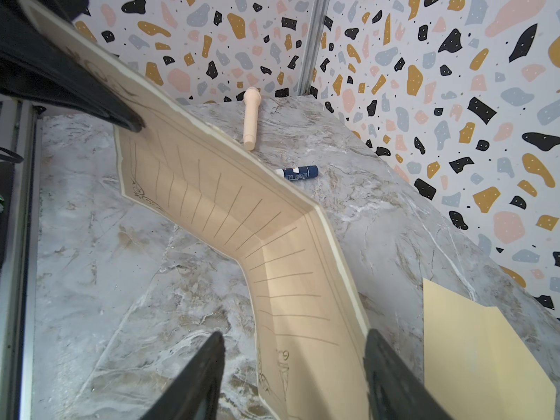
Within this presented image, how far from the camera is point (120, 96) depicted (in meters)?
0.112

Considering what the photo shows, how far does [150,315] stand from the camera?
312 mm

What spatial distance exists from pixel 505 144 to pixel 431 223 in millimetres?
191

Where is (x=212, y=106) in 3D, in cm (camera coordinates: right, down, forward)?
(-18.1, -26.4, 65.8)

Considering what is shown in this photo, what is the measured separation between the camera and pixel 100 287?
32.5 centimetres

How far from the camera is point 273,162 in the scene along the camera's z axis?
1.797ft

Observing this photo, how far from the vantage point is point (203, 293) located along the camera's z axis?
0.337m

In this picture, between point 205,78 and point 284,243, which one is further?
point 205,78

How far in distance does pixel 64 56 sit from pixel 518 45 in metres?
0.598

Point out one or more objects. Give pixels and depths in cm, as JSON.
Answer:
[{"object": "letter", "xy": [255, 225], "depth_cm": 16.9}]

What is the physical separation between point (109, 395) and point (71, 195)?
301 mm

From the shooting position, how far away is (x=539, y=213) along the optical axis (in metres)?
0.400

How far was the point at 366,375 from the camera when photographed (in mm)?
90

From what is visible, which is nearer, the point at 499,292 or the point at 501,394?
the point at 501,394

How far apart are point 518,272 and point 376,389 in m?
0.583

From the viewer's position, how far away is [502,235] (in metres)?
0.456

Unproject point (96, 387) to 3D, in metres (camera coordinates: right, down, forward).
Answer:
(-0.191, 0.173, 0.262)

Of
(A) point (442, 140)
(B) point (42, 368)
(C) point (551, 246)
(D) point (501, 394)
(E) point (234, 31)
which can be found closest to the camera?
(B) point (42, 368)
